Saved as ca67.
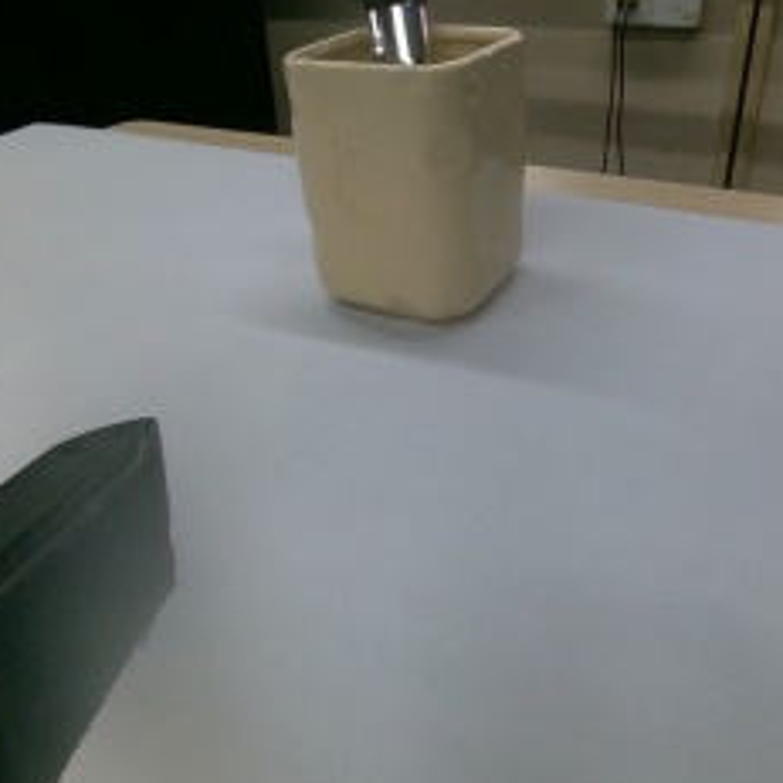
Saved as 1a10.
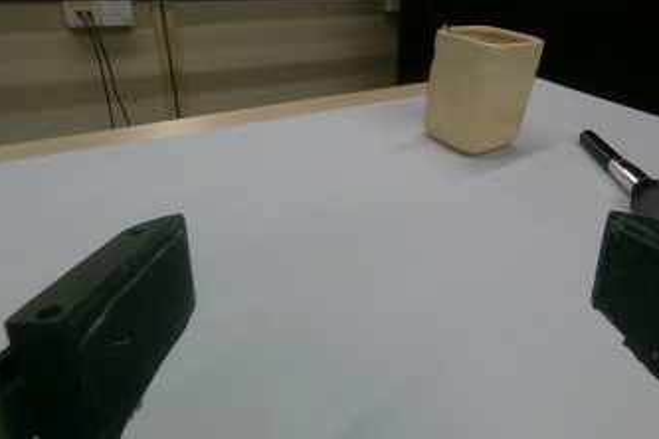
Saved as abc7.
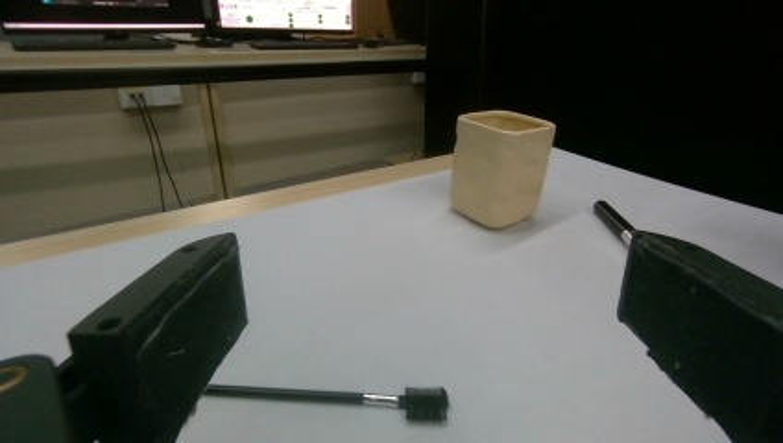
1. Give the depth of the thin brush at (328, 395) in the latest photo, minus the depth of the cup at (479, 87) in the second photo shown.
-0.154 m
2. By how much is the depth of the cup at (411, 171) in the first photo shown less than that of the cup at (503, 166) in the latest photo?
0.110 m
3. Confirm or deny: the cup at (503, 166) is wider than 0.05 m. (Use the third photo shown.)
yep
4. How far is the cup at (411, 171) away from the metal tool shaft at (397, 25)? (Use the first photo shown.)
0.082 m
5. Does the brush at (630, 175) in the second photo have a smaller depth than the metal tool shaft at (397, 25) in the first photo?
nope
